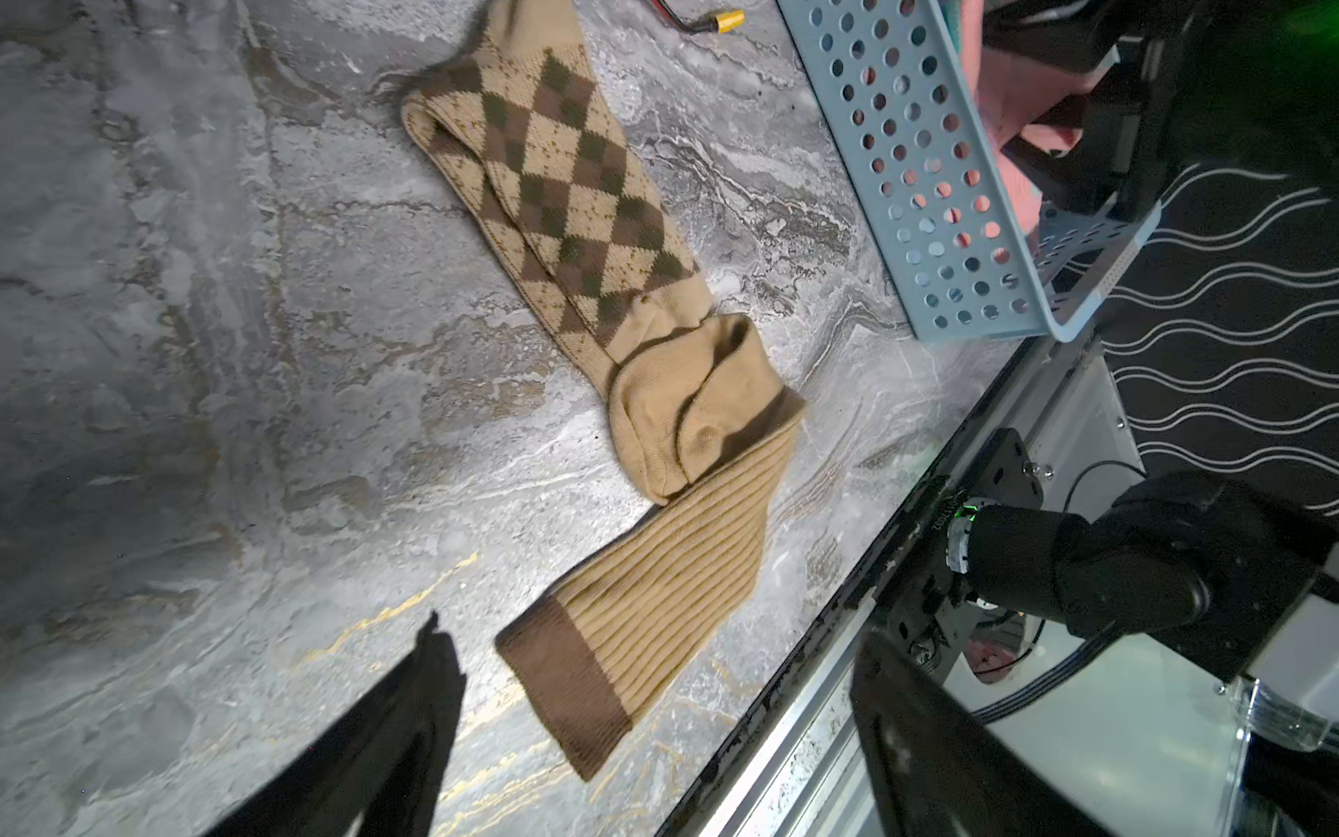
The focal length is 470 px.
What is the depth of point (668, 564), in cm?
21.9
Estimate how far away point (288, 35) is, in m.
0.17
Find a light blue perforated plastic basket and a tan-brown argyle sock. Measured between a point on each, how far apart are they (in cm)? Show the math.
Light blue perforated plastic basket: at (978, 286), depth ≈ 28.1 cm
Tan-brown argyle sock: at (509, 120), depth ≈ 19.2 cm
Difference in the image plane ≈ 25.7 cm
Depth difference = 28.1 − 19.2 = 8.9 cm
Straight-line distance = √(difference in the image plane² + depth difference²) = √(25.7² + 8.9²) = 27.2 cm
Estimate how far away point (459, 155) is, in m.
0.18
